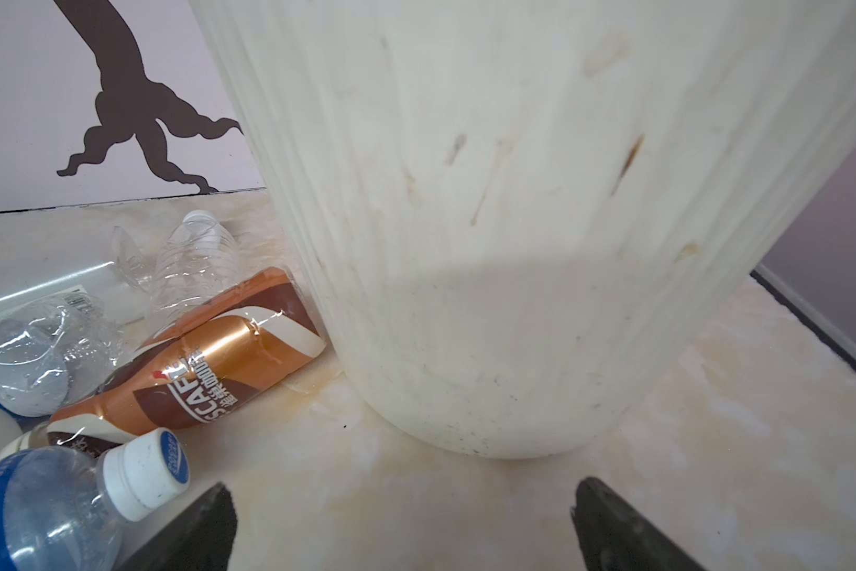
Query: From the camera's view, to reach the blue label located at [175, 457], which way must the blue-capped bottle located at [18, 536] travel horizontally?
Result: right
Query: Will moving the gripper forward by 3 centimeters undershoot the blue-capped bottle at the fingertips? True or false?
Result: False
Query: fingertips past the blue label after moving the gripper 2 centimeters forward? True or false?
Result: False
